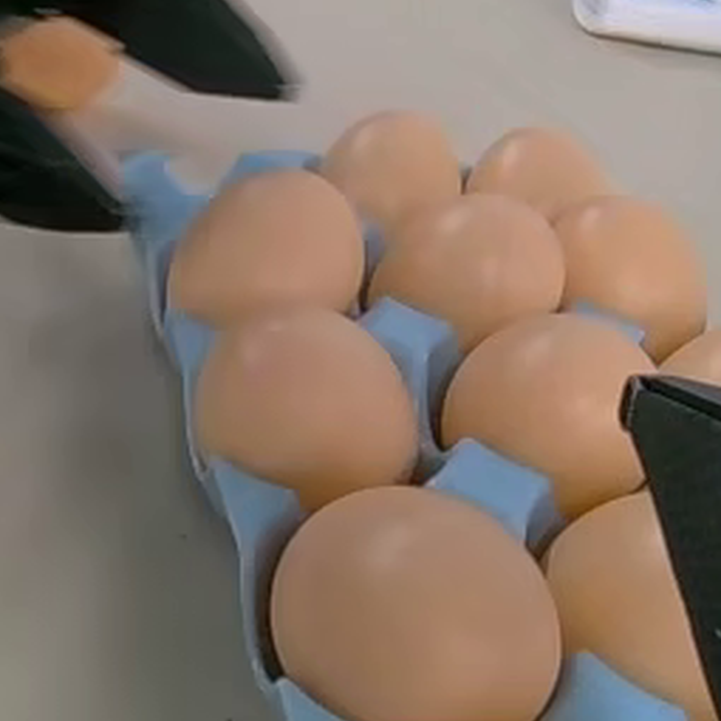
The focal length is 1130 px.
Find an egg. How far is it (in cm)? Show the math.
Location: (414, 614)
Edge pixels: (297, 531), (541, 710)
Span in the image = sqrt((541 - 297)**2 + (710 - 531)**2) = 303 px
Physical span ~ 4.6 cm
Depth = focal length * physical span / span in the image = 1130 * 4.6 / 303 = 17.2 cm
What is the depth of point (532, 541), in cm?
20.6
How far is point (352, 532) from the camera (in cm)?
18.1
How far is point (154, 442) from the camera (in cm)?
25.9
